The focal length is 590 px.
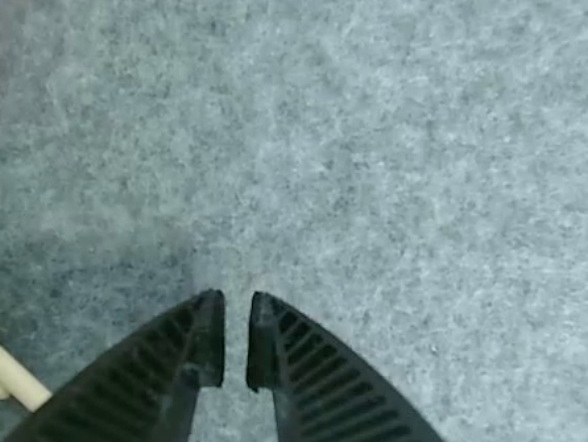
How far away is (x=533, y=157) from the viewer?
0.15 metres

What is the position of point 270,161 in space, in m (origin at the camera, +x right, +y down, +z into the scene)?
(-0.006, -0.015, 0.145)

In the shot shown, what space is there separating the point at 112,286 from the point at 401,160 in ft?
0.25

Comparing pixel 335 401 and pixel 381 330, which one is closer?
pixel 335 401

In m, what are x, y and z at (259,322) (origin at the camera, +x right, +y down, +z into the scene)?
(-0.007, 0.019, 0.114)

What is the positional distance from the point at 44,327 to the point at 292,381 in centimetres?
7.2

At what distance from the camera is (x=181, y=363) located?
9.9cm

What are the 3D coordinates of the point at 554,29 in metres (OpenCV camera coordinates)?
(0.065, -0.048, 0.151)

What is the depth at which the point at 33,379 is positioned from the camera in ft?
0.45

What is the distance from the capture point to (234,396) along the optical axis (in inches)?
5.64

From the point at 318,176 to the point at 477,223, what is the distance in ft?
0.13

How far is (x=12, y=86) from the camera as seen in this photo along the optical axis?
0.462ft

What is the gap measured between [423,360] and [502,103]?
0.07 meters

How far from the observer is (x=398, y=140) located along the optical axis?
14.8cm

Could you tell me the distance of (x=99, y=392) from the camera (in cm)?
9.0

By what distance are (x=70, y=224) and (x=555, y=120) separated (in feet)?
0.40

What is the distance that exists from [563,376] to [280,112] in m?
0.09

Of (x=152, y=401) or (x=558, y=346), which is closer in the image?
(x=152, y=401)

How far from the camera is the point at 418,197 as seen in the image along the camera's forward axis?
0.484 ft

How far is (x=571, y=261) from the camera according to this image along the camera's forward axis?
150 millimetres
